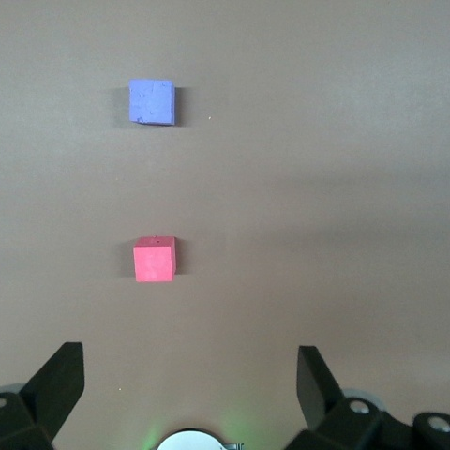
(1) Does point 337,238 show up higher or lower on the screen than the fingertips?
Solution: Higher.
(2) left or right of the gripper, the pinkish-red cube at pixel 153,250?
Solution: Left.
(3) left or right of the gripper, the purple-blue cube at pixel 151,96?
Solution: Left.
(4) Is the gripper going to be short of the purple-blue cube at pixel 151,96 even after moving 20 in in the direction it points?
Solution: No.
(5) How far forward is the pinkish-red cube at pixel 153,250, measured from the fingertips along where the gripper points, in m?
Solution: 0.414 m.
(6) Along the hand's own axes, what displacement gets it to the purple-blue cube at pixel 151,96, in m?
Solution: Left 0.081 m, up 0.222 m and forward 0.380 m.
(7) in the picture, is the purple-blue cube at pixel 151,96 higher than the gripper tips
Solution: Yes.
